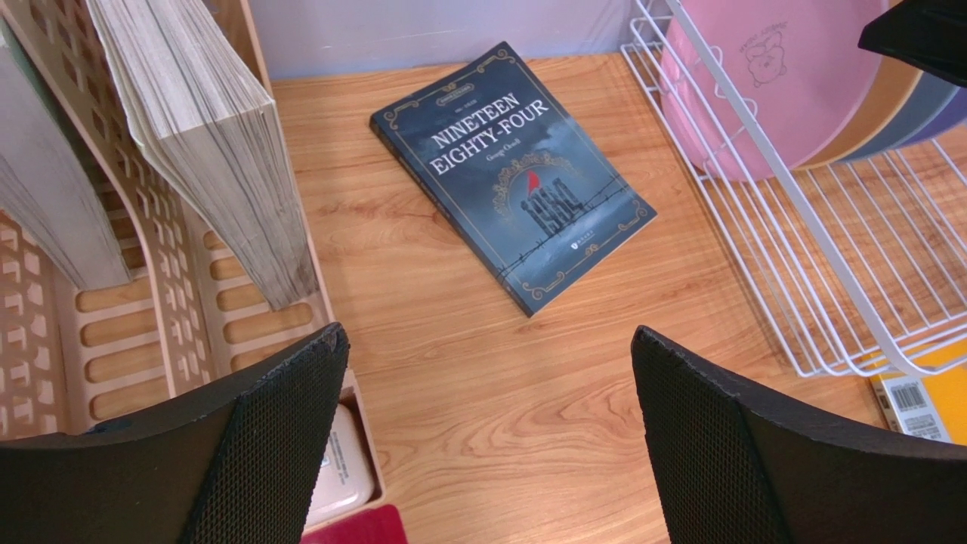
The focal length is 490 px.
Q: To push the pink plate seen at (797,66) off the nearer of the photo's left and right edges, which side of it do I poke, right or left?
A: left
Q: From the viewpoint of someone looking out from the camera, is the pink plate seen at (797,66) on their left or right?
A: right
